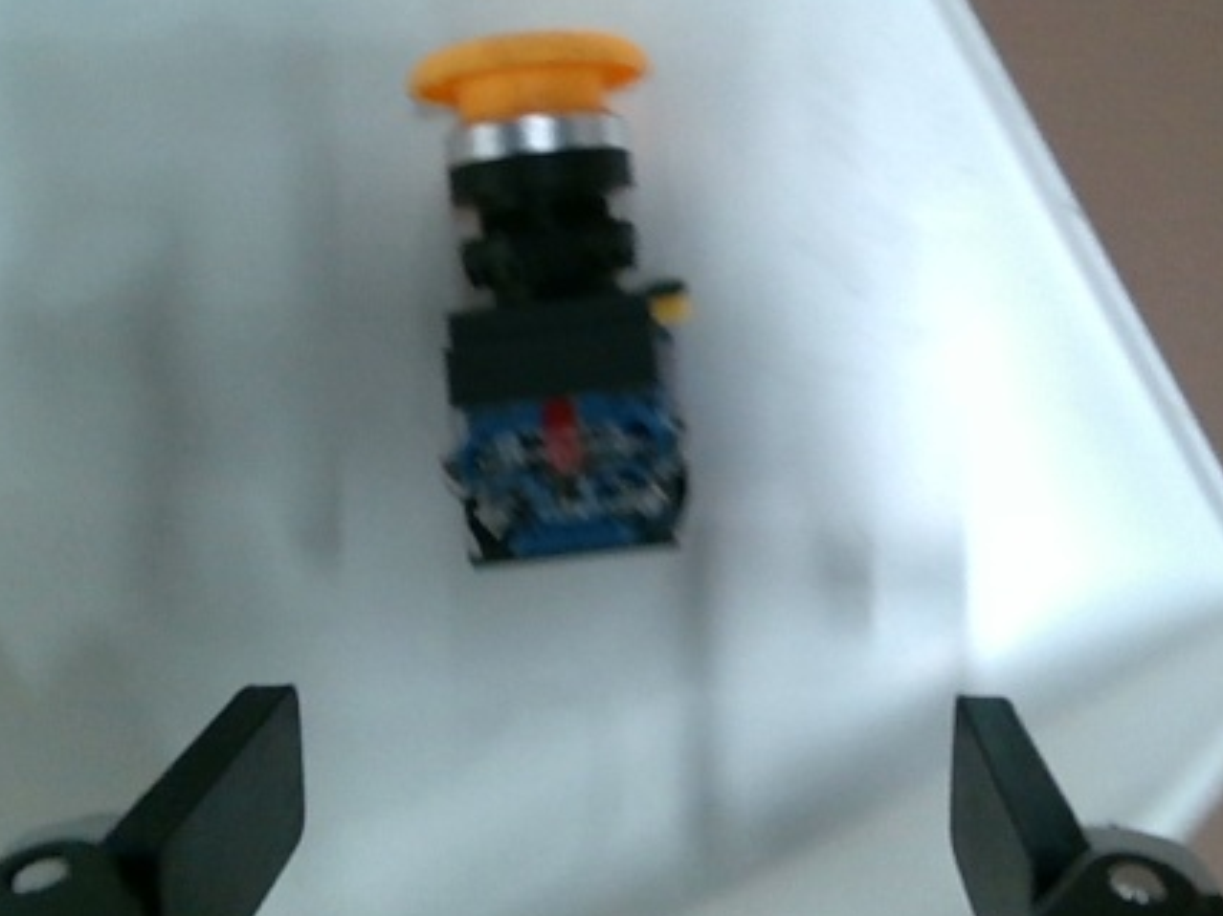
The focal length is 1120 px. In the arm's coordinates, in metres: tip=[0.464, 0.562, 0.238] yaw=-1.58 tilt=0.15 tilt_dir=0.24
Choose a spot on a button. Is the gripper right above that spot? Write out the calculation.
Button: pixel (546, 314)
Where the gripper would land: (660, 641)
Gap right in the picture ≈ -0.016 m
Gap up in the picture ≈ 0.061 m
Picture right, in the arm's axes = (cos(yaw), sin(yaw)) = (cos(-1.58), sin(-1.58)) = (-0.009, -1.000)
Picture up, in the arm's axes = (-sin(yaw), cos(yaw)) = (1.000, -0.009)
Move = gap right · picture right + gap up · picture up = -0.016 · (-0.009, -1.000) + 0.061 · (1.000, -0.009) = (0.061, 0.015) m
Goal = tip + move = (0.464, 0.562) + (0.061, 0.015) = (0.525, 0.577) m
Length of the move = √(0.061² + 0.015²) = 0.063 m
Lined up (within 0.02 m)? 0.063 ≥ 0.02, so no
